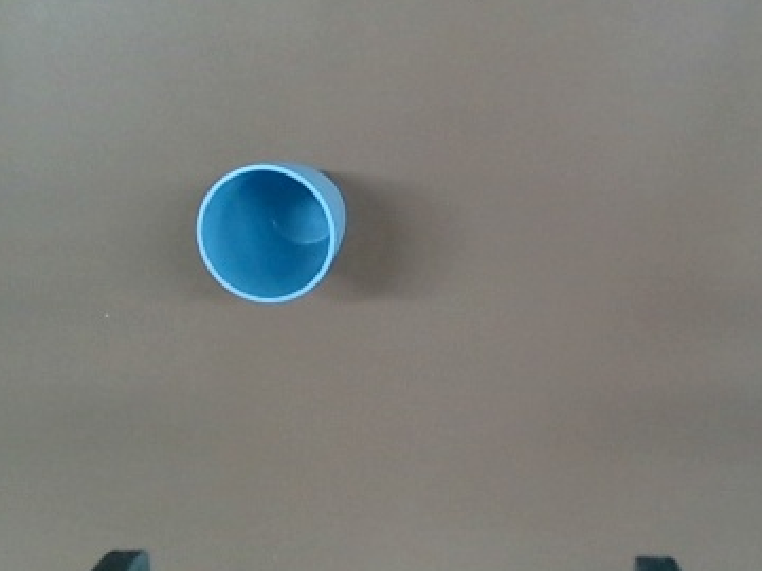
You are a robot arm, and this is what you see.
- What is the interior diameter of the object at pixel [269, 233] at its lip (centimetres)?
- 7.3 cm.
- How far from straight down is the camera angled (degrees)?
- 15 degrees.
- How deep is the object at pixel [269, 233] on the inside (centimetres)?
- 9.9 cm.
